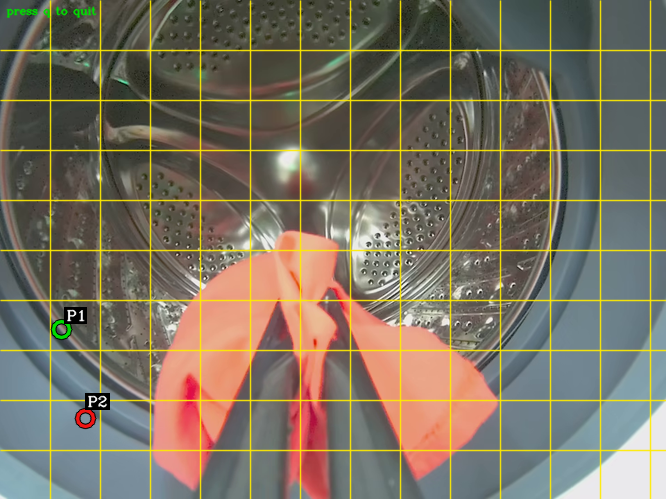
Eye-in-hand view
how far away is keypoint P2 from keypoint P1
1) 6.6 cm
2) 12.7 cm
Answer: 1) 6.6 cm
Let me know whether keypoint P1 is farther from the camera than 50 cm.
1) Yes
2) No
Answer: 2) No
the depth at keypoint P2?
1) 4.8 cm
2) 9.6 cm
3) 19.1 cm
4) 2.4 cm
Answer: 3) 19.1 cm
